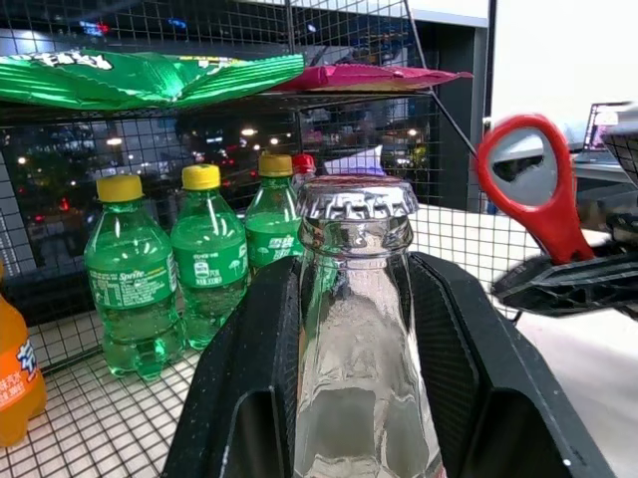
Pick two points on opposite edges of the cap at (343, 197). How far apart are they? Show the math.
True size ≈ 2.6 cm
Edges: (298, 197), (415, 197)
Apparent size = 415 - 298 = 117 px
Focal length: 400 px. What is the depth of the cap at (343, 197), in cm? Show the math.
Distance = focal length · true size / apparent size = 400 · 2.6 / 117 = 8.9 cm
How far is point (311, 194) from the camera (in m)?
0.09
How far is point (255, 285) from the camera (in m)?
0.09
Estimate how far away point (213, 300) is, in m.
0.33
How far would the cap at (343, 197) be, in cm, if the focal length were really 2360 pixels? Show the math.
Distance = focal length · true size / apparent size = 2360 · 2.6 / 117 = 52.4 cm
